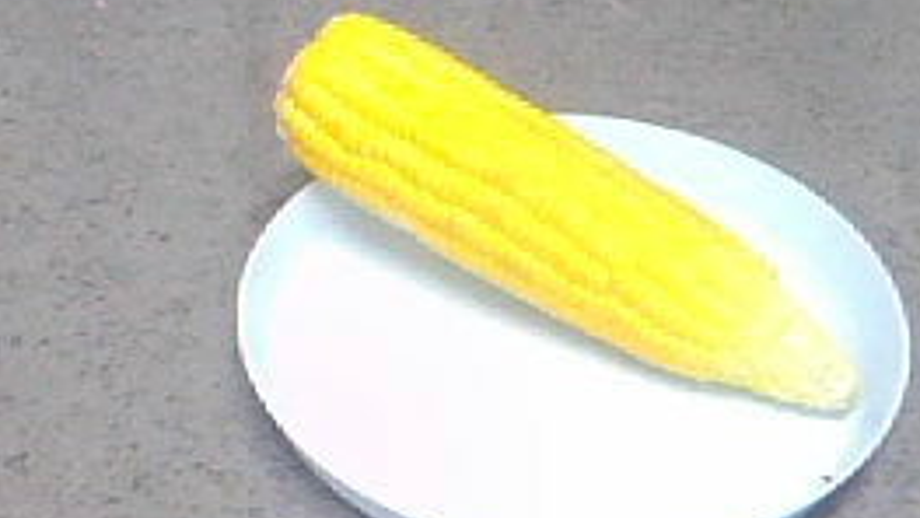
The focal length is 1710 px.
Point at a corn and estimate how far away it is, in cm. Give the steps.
Location: (404, 127)
Edges: (296, 63), (851, 401)
Size in pixels = sqrt((851 - 296)^2 + (401 - 63)^2) = 650 px
True size: about 17.9 cm
Distance from the camera = focal length * true size / size in pixels = 1710 * 17.9 / 650 = 47.1 cm
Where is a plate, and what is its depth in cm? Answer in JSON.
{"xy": [466, 418], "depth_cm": 46.5}
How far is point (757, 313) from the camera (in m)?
0.452
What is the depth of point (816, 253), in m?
0.498
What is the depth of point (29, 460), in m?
0.465
